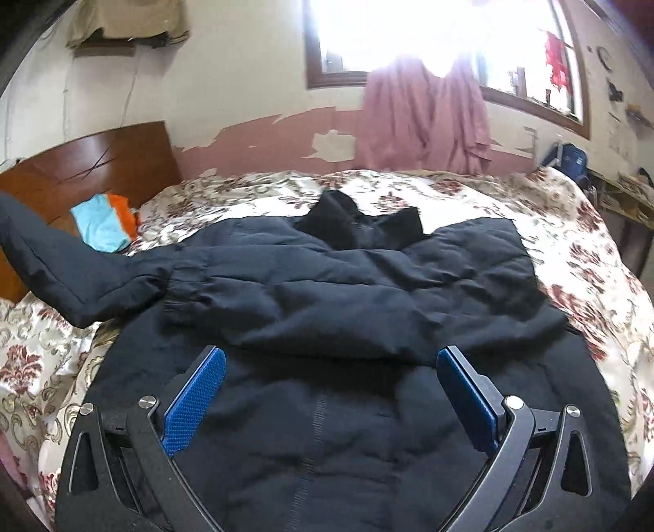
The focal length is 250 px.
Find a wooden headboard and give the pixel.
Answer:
(94, 163)

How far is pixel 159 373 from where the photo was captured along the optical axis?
18.0 cm

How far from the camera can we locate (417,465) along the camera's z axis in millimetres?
118

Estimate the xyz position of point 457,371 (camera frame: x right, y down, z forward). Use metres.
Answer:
(0.051, 0.037, 0.085)

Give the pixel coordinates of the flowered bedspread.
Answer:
(572,254)

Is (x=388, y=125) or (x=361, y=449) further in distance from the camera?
(x=388, y=125)

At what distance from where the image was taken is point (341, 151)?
3.714 ft

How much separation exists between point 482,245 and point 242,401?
32.8 centimetres

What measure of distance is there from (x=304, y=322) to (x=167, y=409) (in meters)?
0.15

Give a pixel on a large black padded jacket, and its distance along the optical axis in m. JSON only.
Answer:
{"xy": [347, 286], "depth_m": 0.253}

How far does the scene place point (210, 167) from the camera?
1.25 m

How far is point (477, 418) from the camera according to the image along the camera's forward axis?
0.07 m

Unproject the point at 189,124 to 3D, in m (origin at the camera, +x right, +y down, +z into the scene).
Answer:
(-0.805, -0.882, 1.100)

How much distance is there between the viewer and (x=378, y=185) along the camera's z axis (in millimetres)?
843

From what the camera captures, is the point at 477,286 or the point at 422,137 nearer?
the point at 477,286

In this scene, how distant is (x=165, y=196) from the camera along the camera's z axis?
101.1 centimetres

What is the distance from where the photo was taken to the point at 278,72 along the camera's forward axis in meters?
0.94

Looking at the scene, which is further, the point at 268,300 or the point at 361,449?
the point at 268,300

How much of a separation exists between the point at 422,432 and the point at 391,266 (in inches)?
7.87

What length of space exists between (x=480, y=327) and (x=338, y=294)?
145 mm
